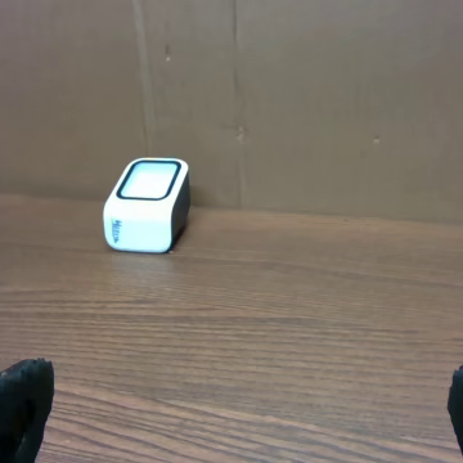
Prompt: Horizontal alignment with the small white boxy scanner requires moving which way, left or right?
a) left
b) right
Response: a) left

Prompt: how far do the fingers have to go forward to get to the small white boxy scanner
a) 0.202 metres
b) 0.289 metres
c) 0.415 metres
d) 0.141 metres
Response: c) 0.415 metres

